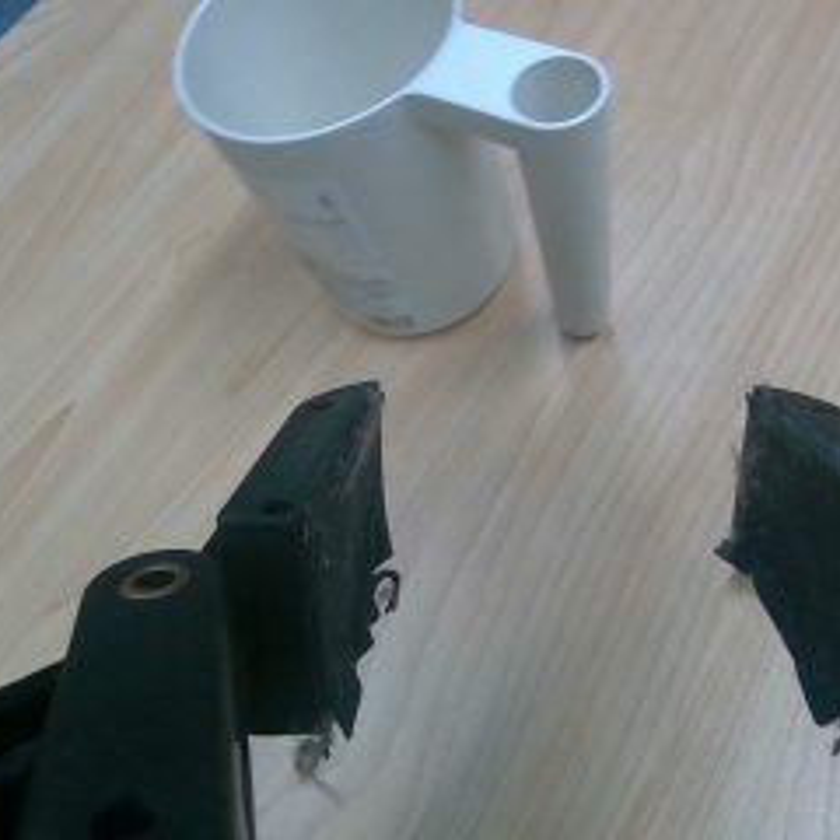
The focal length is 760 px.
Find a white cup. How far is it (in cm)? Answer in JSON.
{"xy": [351, 169], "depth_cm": 18.1}
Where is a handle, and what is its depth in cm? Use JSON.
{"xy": [505, 89], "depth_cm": 16.5}
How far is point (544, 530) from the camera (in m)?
0.224
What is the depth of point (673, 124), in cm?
27.6
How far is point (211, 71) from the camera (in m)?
0.203
